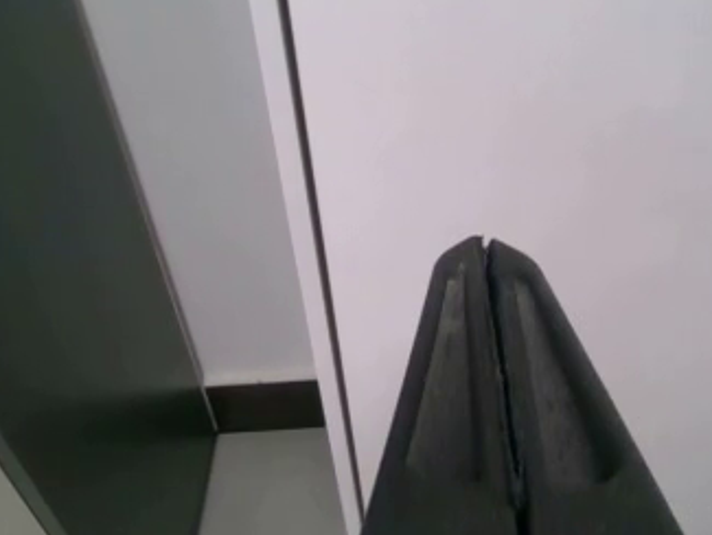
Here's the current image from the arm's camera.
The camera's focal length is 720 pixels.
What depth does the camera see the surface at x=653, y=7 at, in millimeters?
That's 250 millimeters.
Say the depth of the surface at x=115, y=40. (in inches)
I'd estimate 21.6 inches.
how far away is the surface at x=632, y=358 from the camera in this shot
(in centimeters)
36.6 centimeters.
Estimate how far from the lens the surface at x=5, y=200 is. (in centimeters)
42.0 centimeters, roughly.
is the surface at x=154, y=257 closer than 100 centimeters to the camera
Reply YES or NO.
YES
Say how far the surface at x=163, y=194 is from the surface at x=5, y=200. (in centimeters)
Approximately 21.3 centimeters.
